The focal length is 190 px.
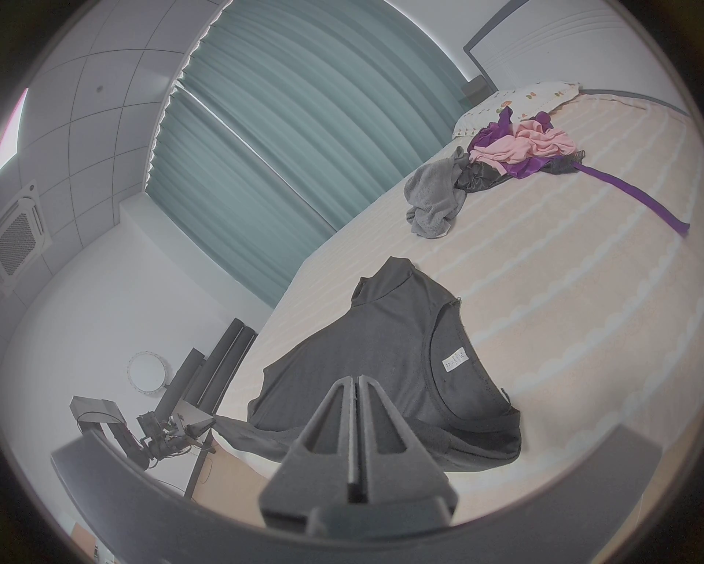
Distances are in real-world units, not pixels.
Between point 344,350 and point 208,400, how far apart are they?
2.201 metres

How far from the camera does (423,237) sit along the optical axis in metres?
0.459

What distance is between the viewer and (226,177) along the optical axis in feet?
5.335

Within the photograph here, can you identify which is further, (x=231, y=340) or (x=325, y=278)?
(x=231, y=340)

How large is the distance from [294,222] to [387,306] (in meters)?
1.782

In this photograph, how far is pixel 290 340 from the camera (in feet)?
2.039

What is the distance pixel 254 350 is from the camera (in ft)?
2.914

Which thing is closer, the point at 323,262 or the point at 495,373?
the point at 495,373

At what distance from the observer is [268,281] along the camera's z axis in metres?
2.474

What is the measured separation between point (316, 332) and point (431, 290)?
13.26 inches

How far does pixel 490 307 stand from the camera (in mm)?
214

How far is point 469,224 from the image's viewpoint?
355 millimetres

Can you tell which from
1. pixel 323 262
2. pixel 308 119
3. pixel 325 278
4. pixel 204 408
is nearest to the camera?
pixel 325 278

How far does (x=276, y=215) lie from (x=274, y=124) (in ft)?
2.912

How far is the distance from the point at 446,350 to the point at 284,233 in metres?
2.050

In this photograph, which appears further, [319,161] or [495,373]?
[319,161]

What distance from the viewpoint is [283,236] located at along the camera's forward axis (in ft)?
6.579

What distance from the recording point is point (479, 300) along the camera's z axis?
0.234 metres

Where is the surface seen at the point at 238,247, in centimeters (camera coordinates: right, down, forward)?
(-143.1, -43.5, 217.1)

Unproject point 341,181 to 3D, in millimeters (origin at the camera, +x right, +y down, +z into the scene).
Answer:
(-90, -890, 1559)

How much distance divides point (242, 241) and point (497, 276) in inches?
97.99

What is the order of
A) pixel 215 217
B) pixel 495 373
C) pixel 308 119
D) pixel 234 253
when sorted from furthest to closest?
pixel 234 253, pixel 215 217, pixel 308 119, pixel 495 373

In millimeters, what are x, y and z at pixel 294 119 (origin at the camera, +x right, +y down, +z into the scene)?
(-477, -1374, 1262)
